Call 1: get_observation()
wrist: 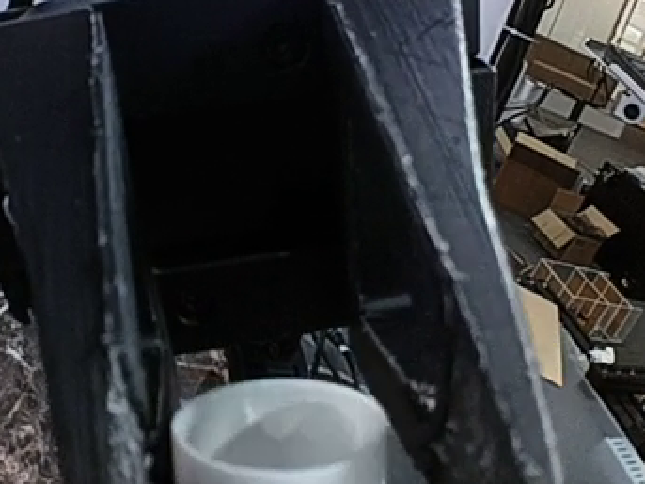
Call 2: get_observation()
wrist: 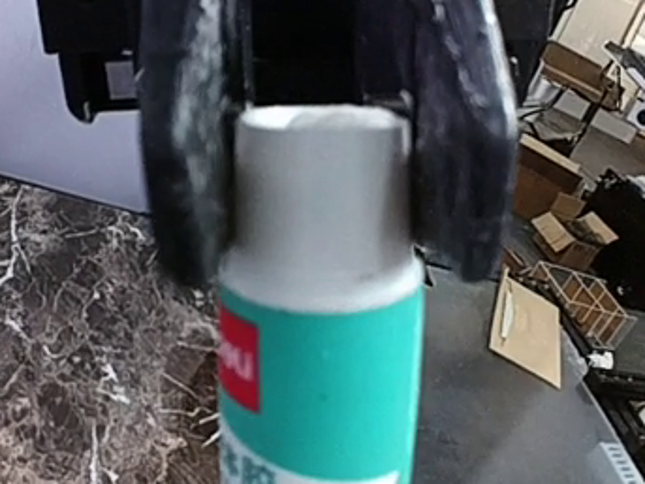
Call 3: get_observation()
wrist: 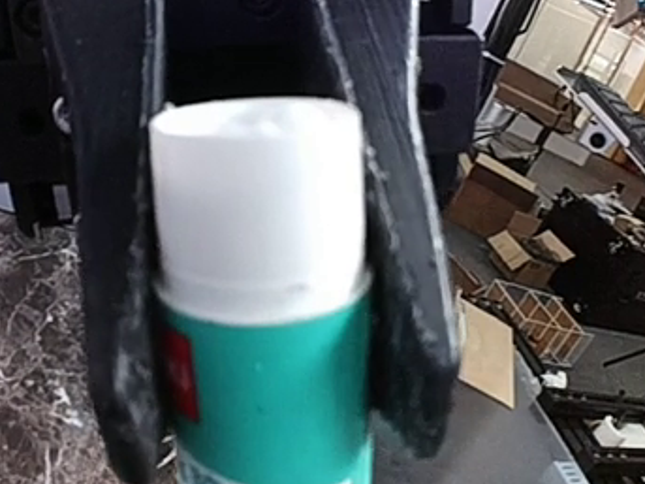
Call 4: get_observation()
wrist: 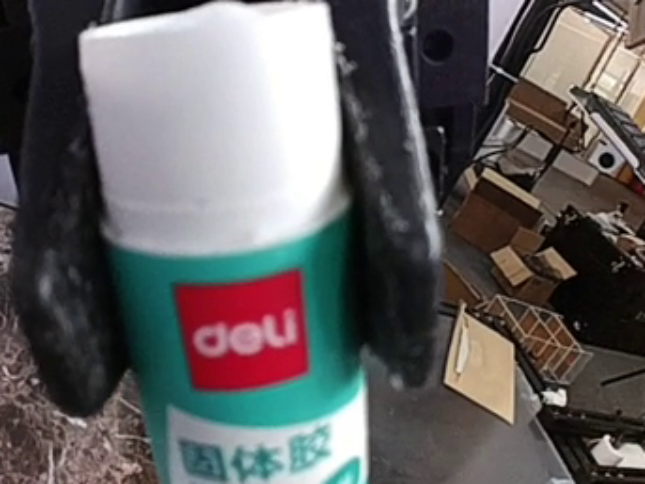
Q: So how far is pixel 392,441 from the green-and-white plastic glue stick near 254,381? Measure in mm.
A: 637
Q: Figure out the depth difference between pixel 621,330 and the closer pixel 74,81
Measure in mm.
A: 3340
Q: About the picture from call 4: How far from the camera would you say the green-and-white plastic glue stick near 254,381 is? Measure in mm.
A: 53
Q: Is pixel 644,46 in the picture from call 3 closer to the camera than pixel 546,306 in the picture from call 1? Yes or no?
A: no
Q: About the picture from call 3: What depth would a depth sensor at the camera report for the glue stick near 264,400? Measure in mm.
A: 59
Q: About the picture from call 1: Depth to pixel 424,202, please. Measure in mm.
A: 66
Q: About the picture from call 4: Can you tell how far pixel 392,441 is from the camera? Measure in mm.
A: 654
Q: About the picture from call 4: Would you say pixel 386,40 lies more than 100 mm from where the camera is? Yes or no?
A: no
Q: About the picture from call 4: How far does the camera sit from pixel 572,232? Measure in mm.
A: 3638
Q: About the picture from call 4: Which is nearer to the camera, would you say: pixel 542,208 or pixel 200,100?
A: pixel 200,100
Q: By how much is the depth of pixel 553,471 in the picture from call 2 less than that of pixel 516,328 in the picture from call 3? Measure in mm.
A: 366
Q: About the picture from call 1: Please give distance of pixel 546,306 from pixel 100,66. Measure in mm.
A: 957
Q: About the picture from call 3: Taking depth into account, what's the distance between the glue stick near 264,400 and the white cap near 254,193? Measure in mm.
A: 19
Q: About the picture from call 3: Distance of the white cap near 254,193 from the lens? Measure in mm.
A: 53
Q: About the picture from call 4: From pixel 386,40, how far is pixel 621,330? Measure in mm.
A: 3780
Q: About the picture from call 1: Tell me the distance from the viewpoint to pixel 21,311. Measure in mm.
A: 125
